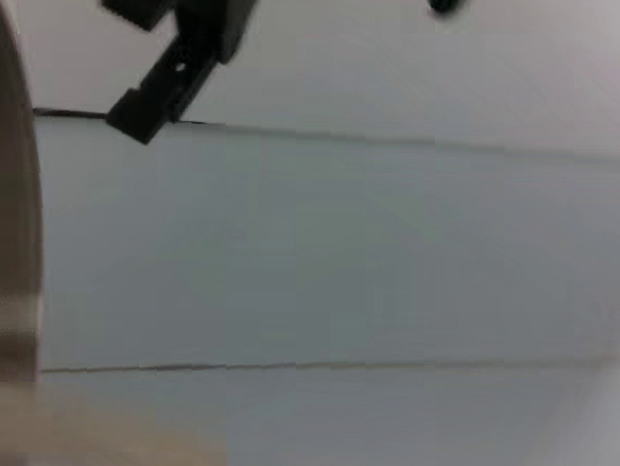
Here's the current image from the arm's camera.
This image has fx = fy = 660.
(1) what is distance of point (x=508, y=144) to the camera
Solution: 97.2 cm.
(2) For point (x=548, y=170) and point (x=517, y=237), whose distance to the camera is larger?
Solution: Point (x=548, y=170).
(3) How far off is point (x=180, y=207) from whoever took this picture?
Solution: 74.5 cm.
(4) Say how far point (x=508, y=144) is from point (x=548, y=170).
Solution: 6.8 cm.
